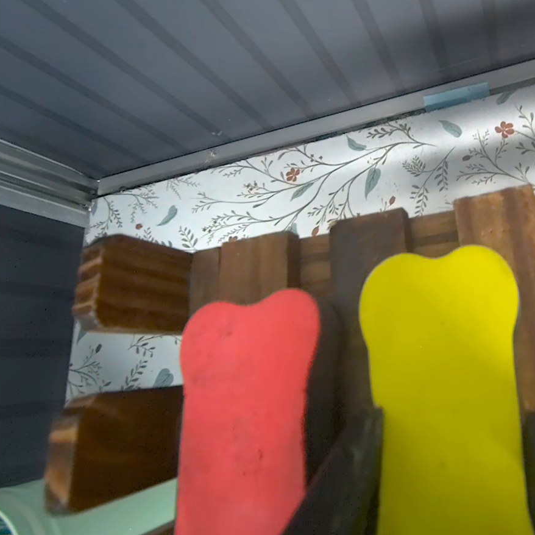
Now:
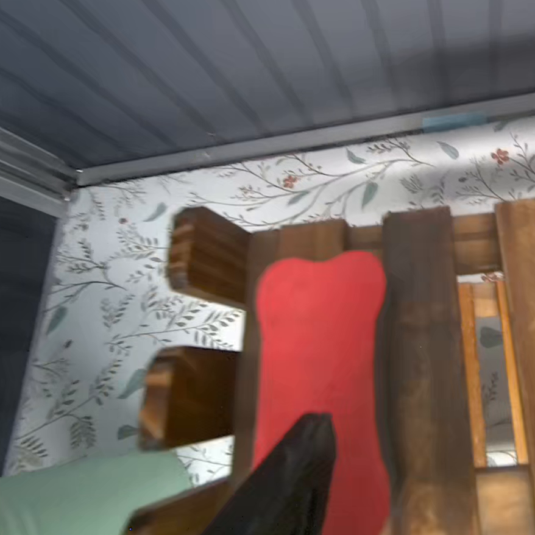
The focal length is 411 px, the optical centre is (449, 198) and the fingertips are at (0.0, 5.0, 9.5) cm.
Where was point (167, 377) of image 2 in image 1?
[74, 432]
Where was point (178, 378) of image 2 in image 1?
[87, 432]
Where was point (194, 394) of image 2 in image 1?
[118, 444]
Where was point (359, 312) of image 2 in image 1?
[289, 361]
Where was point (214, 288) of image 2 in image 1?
[143, 323]
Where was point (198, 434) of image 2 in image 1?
[131, 483]
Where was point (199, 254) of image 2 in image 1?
[114, 289]
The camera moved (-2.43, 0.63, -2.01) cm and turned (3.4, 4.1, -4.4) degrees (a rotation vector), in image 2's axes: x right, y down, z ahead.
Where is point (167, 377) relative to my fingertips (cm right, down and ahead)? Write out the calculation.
Same point in image 1: (74, 432)
Lens distortion: small
With the camera's turn undone = (74, 432) rotated by (-3.4, -4.1, 4.4) degrees = (-20, 450)
Shift in x = -20 - 167 = -187 px
Pixels from centre = -20 - 449 = -469 px
Depth = (focal length * move right - pixels from centre * move ahead) / shift = (411 * (-2.43) - (-469) * (-2.01)) / (-187) = (-998.73 - 942.69) / (-187) = -1941.42 / (-187) = 10.4 cm
Right of the camera ≈ -7.2 cm
Down from the camera ≈ 4.3 cm
Offset = (right, down, depth) - fingertips = (-7.2, 4.3, 10.4) - (0.0, 5.0, 9.5) = (-7.2, -0.7, 0.9) cm
Would closing now pinch that exact spot? no
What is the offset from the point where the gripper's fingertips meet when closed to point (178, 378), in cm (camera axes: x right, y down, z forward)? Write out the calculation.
Same point in image 1: (87, 432)
Lens distortion: small
With the camera's turn undone = (87, 432) rotated by (-3.4, -4.1, 4.4) degrees = (-4, 451)
Shift in x = -4 - 178 = -182 px
Pixels from centre = -4 - 449 = -453 px
Depth = (focal length * move right - pixels from centre * move ahead) / shift = (411 * (-2.43) - (-453) * (-2.01)) / (-182) = (-998.73 - 910.53) / (-182) = -1909.26 / (-182) = 10.5 cm
Right of the camera ≈ -6.9 cm
Down from the camera ≈ 4.3 cm
Offset = (right, down, depth) - fingertips = (-6.9, 4.3, 10.5) - (0.0, 5.0, 9.5) = (-6.9, -0.7, 1.0) cm
Would closing now pinch that exact spot? no
